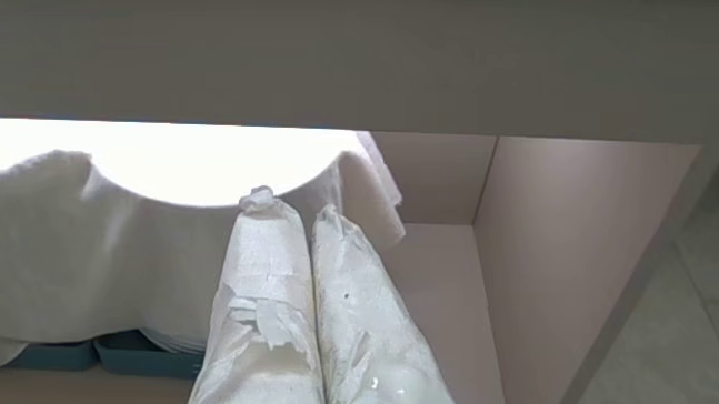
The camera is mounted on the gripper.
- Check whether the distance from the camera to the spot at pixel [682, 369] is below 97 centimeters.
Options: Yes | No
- No
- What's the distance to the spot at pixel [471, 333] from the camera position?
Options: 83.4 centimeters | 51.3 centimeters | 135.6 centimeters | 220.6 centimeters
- 83.4 centimeters
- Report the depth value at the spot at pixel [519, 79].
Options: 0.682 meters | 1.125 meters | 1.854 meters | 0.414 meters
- 0.414 meters
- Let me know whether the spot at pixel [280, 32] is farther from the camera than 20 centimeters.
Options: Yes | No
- Yes
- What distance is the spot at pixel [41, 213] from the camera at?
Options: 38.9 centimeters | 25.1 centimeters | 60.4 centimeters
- 60.4 centimeters
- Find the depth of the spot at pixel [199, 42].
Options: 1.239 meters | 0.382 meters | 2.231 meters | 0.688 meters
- 0.382 meters
